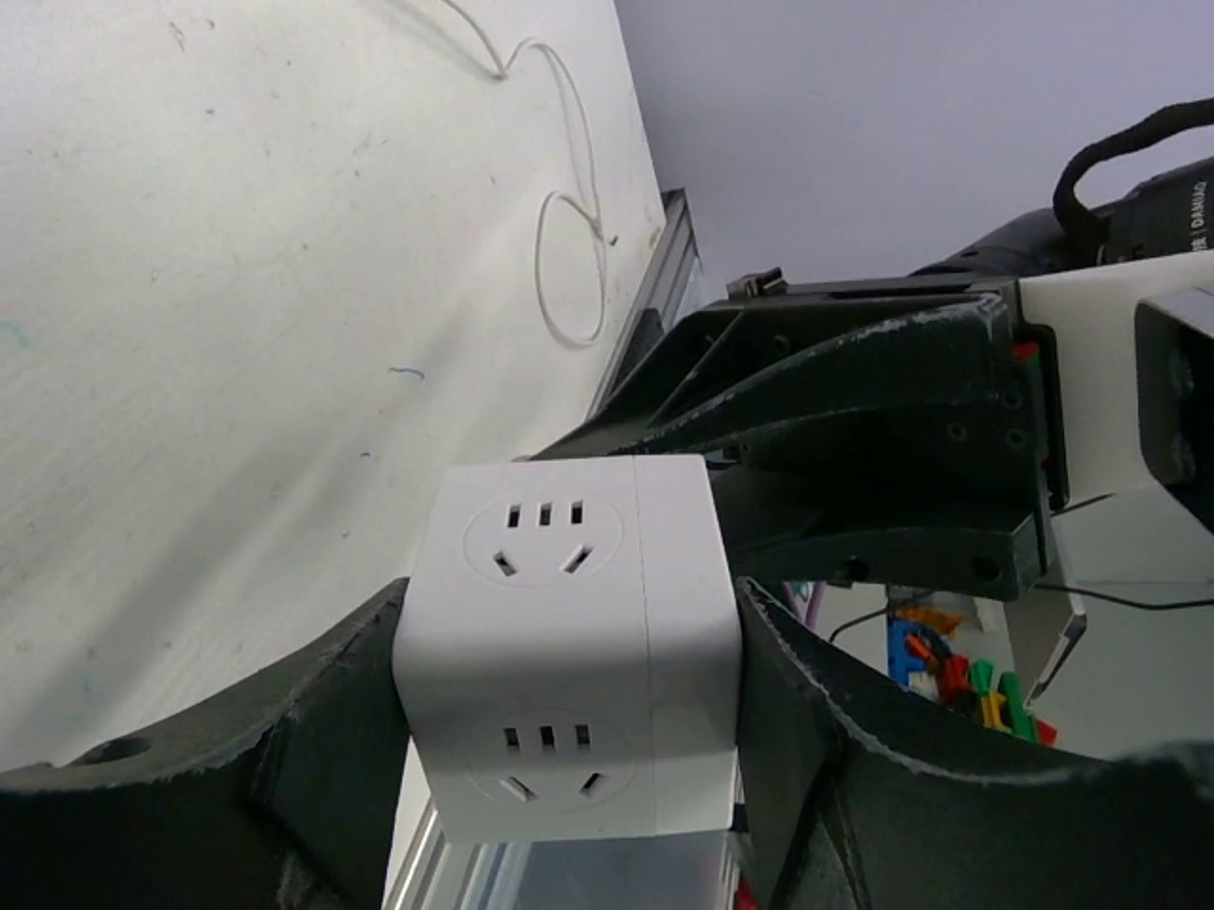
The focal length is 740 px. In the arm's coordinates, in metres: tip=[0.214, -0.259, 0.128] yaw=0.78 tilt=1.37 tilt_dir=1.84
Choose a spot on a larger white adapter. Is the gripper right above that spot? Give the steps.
Larger white adapter: at (566, 658)
Going straight down, the gripper lands at: (151, 585)
Gap right in the image ≈ -0.025 m, ignoring height (the point only appears right of the landing spot because of the viewpoint)
Gap up in the image ≈ -0.012 m
Image right, in the arm's axes = (cos(yaw), sin(yaw)) = (cos(0.78), sin(0.78)) = (0.711, 0.703)
Image up, in the arm's axes = (-sin(yaw), cos(yaw)) = (-0.703, 0.711)
Move = gap right × image right + gap up × image up = -0.025 × (0.711, 0.703) + (-0.012) × (-0.703, 0.711) = (-0.009, -0.026) m
New position = tip + move = (0.214, -0.259) + (-0.009, -0.026) = (0.205, -0.285) m
Length of the move = √((-0.009)² + (-0.026)²) = 0.028 m
Lined up (within 0.02 m)? 0.028 ≥ 0.02, so no
